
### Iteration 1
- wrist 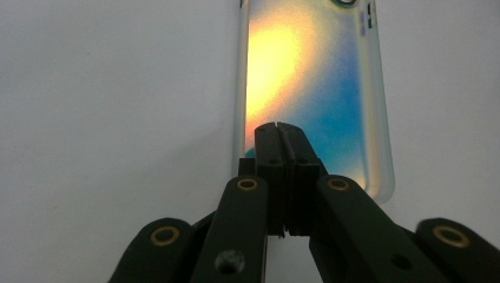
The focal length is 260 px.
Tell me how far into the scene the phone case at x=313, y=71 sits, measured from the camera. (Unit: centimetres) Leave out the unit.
13.4

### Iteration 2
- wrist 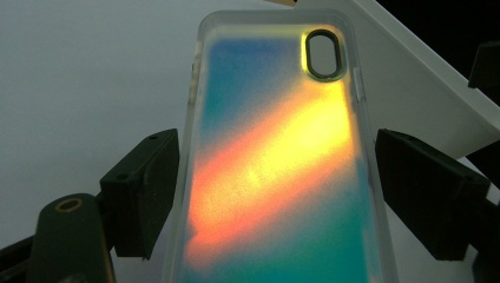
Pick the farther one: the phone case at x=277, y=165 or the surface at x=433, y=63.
surface at x=433, y=63
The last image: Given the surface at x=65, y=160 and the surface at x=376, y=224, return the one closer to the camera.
surface at x=376, y=224

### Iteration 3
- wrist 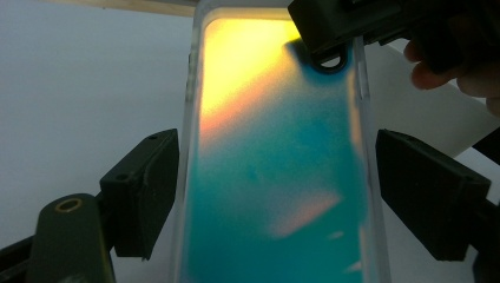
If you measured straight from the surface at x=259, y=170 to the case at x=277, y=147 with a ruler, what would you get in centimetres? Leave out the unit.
1.1
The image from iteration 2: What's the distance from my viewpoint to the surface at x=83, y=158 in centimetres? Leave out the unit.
14.1
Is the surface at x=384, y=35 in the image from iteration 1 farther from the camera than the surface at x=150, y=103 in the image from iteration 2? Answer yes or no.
No.
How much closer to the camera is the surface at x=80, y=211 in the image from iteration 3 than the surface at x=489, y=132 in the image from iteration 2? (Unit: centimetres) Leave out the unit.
16.5
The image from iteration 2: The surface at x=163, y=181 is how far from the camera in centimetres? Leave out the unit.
8.1
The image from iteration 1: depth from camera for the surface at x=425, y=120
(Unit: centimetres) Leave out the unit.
14.4
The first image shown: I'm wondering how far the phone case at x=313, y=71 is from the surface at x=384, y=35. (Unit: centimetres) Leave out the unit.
5.8
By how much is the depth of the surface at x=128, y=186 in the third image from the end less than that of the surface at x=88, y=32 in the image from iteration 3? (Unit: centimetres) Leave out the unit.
16.0
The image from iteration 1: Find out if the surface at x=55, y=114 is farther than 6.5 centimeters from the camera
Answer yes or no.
Yes.
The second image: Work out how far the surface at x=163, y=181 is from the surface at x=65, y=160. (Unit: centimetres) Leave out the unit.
9.1
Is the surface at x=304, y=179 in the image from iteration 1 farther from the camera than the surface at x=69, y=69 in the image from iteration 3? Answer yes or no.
No.
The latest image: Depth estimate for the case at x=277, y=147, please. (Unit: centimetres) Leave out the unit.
9.0
